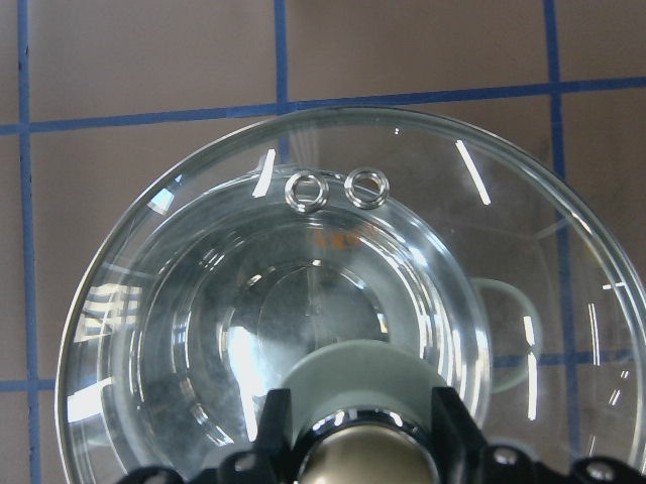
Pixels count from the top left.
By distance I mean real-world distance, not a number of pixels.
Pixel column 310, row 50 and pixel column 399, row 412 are 13.6 inches apart.
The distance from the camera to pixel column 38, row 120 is 16.4 inches.
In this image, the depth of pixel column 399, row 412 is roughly 5.6 inches.
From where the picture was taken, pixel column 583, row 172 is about 15.5 inches away.
